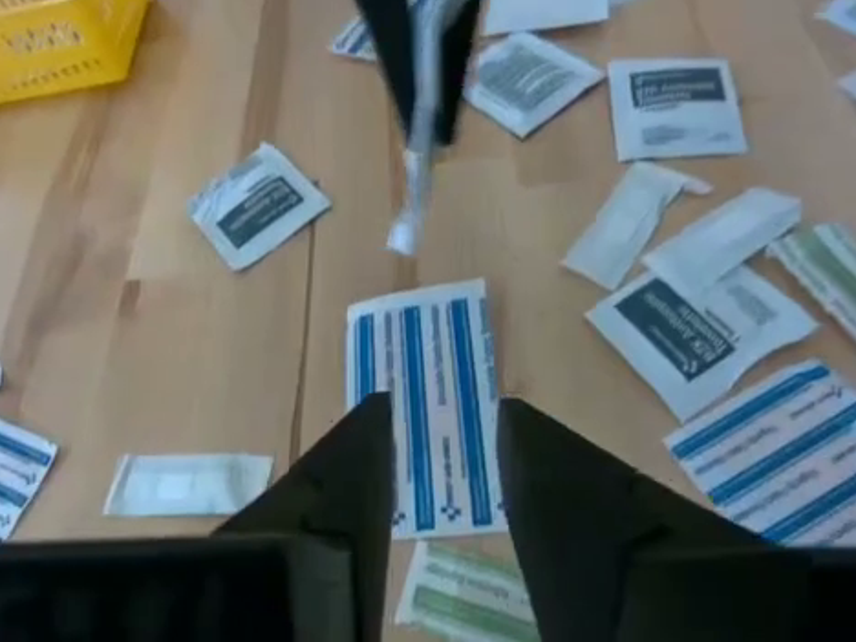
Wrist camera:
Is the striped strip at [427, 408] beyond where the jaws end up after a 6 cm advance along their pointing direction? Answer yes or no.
Yes.
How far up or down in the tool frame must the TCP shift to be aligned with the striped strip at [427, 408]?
4.4 cm down.
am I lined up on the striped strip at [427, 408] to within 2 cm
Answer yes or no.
No.
